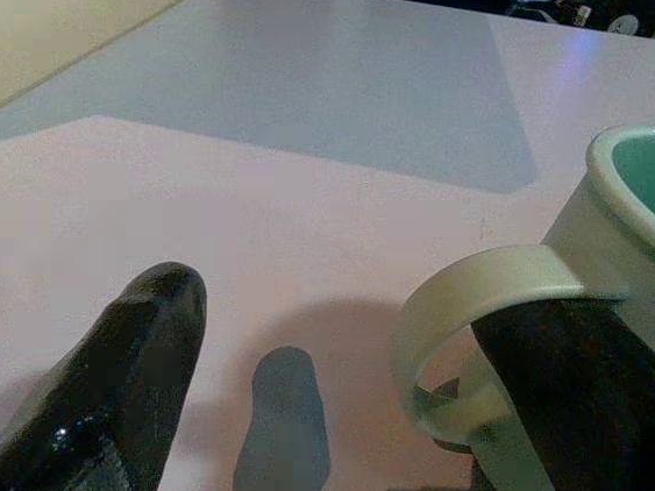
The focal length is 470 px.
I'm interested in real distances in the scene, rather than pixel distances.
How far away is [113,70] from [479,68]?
0.281 m

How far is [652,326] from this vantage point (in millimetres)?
78

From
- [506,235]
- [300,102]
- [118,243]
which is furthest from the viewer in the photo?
[300,102]

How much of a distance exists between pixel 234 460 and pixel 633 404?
99mm

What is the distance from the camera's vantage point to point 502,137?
0.297 m

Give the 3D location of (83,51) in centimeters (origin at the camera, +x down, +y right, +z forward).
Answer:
(-15.8, -19.9, 37.7)

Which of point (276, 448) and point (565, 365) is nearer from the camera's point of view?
point (565, 365)

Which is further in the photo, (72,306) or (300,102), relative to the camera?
(300,102)

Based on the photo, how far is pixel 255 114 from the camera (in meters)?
0.287

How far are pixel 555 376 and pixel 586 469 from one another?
0.013 metres

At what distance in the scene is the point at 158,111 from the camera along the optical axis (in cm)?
27.7

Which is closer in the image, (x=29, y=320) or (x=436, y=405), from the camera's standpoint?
(x=436, y=405)

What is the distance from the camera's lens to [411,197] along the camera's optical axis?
0.235 m

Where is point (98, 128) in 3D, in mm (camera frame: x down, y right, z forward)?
(-64, -126, 254)

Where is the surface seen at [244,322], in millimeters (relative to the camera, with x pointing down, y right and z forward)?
(27, -29, 163)

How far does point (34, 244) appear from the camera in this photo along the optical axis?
18.2 centimetres

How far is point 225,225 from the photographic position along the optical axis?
0.203 meters

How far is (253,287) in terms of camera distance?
0.578 feet

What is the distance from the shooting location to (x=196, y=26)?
1.322 ft

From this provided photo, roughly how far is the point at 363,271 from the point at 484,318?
9.8cm

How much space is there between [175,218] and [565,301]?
16.4cm

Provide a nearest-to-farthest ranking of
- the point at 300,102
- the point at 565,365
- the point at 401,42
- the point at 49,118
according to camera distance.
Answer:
the point at 565,365 → the point at 49,118 → the point at 300,102 → the point at 401,42

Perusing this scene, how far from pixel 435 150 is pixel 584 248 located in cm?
19.6
